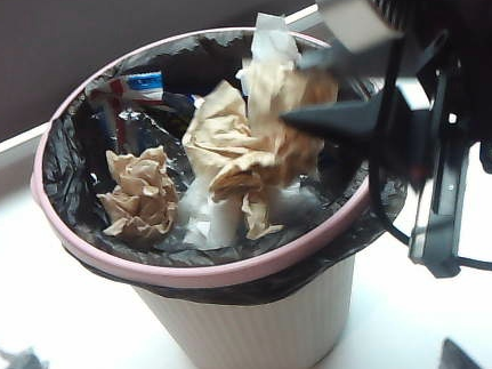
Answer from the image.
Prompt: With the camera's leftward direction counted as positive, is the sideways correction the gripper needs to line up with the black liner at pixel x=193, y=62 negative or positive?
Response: Positive

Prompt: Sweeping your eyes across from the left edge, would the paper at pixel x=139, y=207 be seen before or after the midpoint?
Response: Before

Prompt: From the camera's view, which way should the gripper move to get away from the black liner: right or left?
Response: Right

